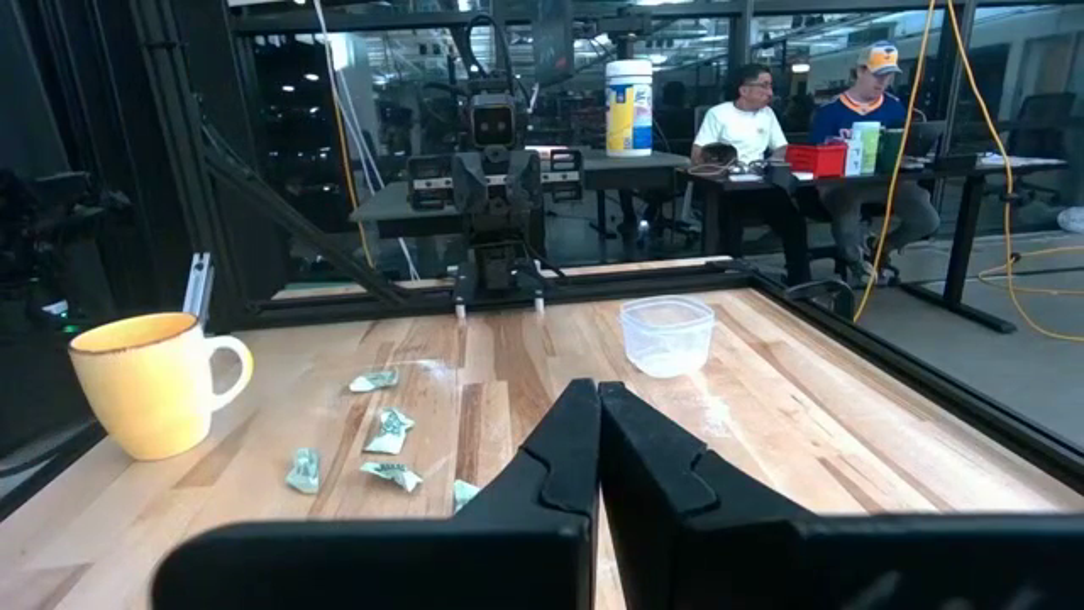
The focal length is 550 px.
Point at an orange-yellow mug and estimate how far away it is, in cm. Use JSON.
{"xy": [141, 358], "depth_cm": 41.5}
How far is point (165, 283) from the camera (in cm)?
67.3
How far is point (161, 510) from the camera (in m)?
0.39
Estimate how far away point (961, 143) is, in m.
3.00
